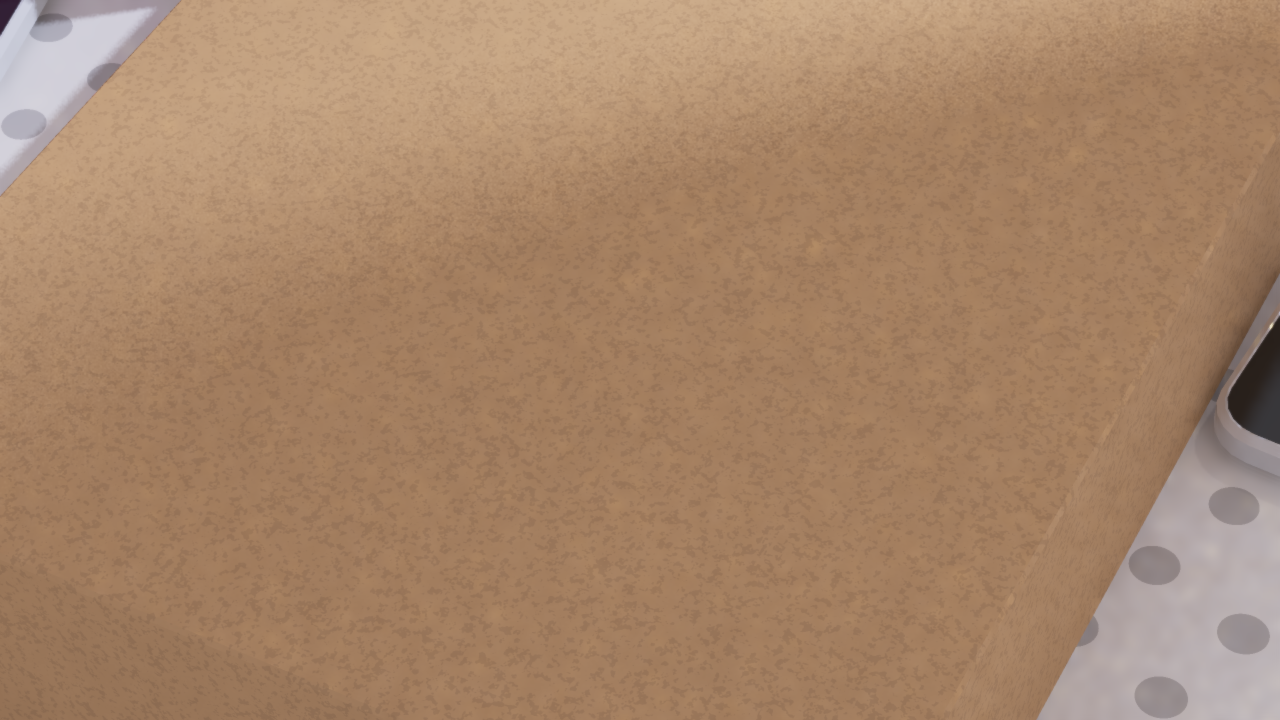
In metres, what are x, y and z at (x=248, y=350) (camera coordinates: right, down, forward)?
(-0.071, -0.002, 0.628)

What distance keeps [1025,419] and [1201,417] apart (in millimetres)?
91

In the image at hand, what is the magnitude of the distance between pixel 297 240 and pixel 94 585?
3.49 inches

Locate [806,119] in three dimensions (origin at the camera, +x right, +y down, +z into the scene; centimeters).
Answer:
(3.2, -4.7, 66.9)

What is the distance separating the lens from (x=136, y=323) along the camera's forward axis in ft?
2.076

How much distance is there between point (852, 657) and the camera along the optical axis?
57.7 centimetres

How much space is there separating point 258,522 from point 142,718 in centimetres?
4.2

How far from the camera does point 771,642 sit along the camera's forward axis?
580 millimetres

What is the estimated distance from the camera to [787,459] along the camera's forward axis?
0.608 m

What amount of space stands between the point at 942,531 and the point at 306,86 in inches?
6.50

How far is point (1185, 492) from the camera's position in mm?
680

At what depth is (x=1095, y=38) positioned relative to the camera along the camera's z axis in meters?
0.685

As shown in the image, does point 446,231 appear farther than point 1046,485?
Yes

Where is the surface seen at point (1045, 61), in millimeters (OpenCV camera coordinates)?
(80, -59, 680)

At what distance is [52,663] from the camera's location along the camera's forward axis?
0.611 metres

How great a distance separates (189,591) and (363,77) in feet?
0.436

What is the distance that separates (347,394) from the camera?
0.620 meters

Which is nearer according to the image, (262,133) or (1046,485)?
(1046,485)

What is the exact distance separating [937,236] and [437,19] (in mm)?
115

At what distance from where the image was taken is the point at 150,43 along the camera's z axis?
68.6 centimetres
